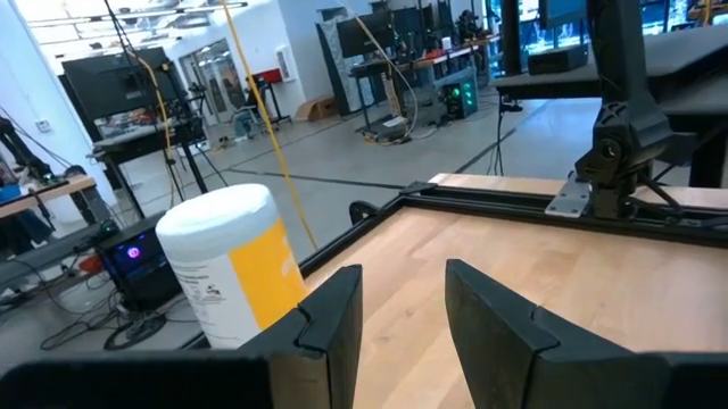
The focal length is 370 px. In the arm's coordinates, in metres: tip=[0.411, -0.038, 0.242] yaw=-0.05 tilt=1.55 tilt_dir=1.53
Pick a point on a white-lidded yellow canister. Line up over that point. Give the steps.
White-lidded yellow canister: pixel (221, 232)
Spot straight below the gripper: below the image
Error right in the image ≈ -0.139 m
Error up in the image ≈ 0.175 m
Image right, in the arm's axes = (cos(yaw), sin(yaw)) = (cos(-0.05), sin(-0.05)) = (0.999, -0.050)
Image up, in the arm's axes = (-sin(yaw), cos(yaw)) = (0.050, 0.999)
Move = error right × image right + error up × image up = -0.139 × (0.999, -0.050) + 0.175 × (0.050, 0.999) = (-0.130, 0.182) m
New position = tip + move = (0.411, -0.038) + (-0.130, 0.182) = (0.281, 0.144) m
Distance to move = √((-0.130)² + 0.182²) = 0.224 m
Lined up before moving (within 0.02 m)? 0.224 ≥ 0.02, so no
